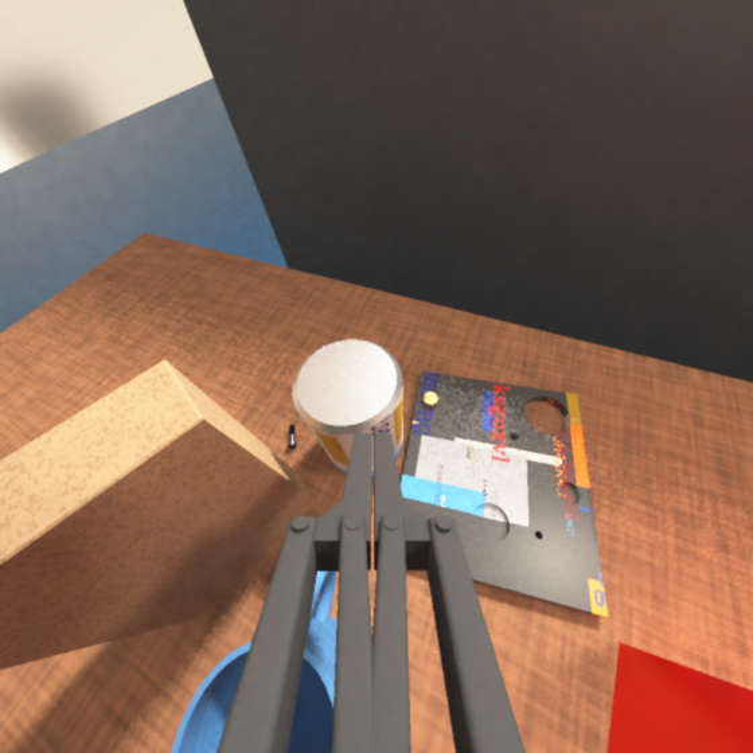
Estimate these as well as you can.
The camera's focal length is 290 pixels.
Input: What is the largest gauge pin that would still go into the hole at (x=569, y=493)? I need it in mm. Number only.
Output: 17
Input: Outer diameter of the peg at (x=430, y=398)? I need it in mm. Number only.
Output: 13
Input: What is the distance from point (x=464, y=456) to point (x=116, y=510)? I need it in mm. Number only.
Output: 230
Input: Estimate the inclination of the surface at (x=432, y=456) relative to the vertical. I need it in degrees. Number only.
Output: 90
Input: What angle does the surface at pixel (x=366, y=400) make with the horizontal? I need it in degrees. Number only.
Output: 0
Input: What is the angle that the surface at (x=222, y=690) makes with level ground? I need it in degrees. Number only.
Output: 90
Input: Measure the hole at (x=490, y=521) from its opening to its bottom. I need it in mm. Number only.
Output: 4
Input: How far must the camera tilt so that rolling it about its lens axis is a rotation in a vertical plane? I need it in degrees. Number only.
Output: 57
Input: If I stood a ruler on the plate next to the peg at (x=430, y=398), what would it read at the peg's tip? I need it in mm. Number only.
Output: 6
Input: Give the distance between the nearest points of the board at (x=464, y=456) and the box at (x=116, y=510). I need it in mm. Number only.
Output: 68
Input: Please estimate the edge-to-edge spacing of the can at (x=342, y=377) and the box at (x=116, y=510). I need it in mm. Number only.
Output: 31
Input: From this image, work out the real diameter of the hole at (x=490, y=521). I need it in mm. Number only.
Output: 28
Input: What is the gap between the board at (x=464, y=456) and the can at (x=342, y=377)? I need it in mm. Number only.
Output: 5
